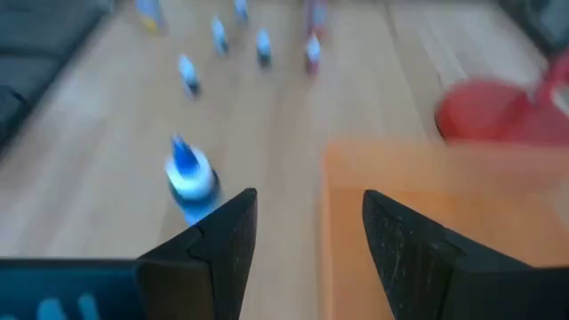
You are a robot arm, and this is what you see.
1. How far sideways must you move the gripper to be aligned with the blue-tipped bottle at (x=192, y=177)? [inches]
Left 2.7 inches
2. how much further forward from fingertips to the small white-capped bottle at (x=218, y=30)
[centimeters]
34.5 centimeters
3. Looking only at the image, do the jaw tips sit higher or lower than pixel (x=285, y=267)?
Higher
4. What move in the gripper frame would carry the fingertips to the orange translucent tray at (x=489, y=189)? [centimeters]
Right 20.0 centimeters / down 7.7 centimeters / forward 17.1 centimeters
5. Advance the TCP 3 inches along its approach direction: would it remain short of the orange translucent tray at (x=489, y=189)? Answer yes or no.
Yes
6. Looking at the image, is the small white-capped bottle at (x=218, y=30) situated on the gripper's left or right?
Left
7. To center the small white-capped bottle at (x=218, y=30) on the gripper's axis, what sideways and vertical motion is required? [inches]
Left 4.1 inches / up 3.3 inches
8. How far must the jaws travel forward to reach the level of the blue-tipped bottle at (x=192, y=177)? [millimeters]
74 millimeters
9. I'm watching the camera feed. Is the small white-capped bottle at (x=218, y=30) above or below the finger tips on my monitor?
Above
